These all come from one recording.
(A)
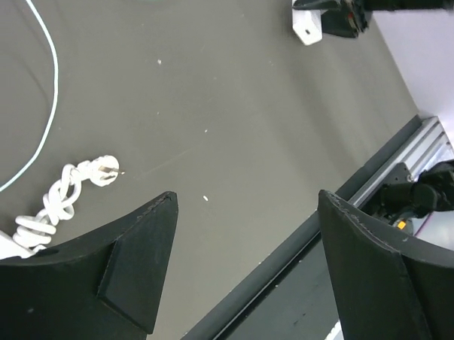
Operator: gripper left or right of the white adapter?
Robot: left
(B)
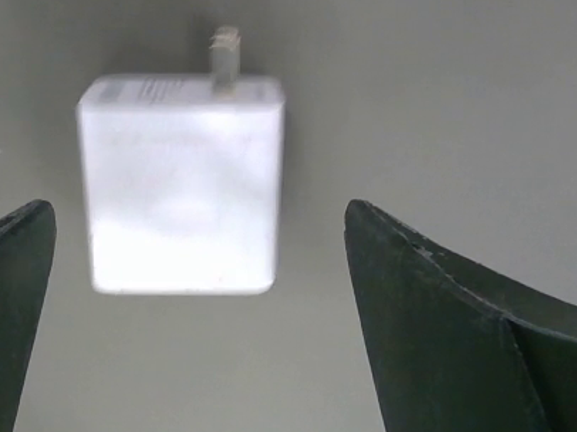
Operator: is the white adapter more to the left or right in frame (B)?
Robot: left
